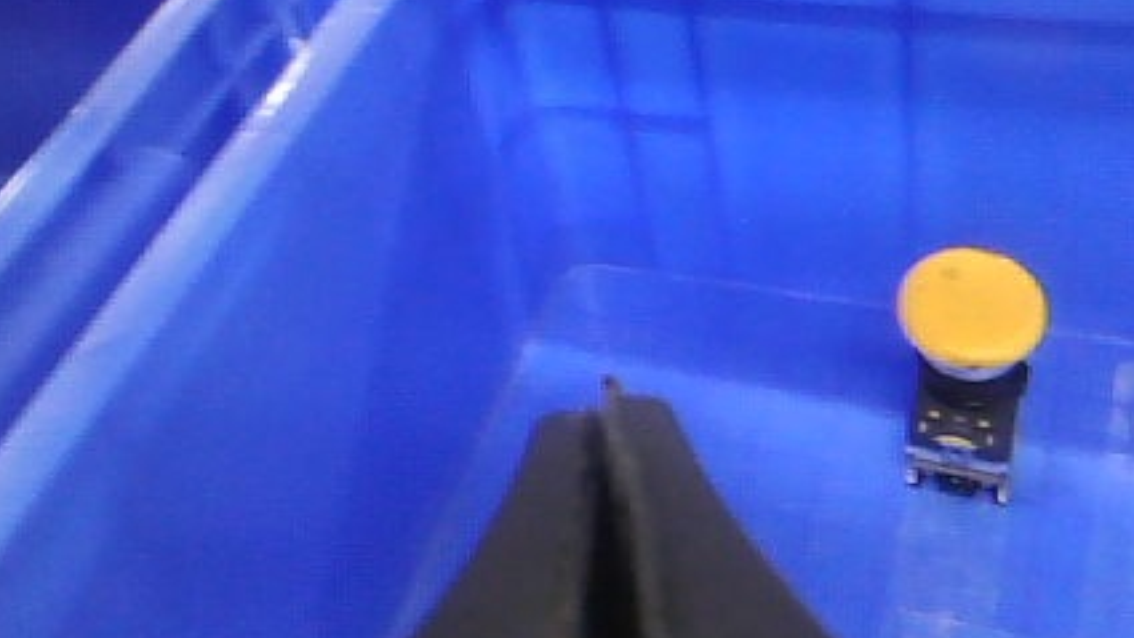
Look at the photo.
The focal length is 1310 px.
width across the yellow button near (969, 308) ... 4 centimeters
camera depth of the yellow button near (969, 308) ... 35 centimeters
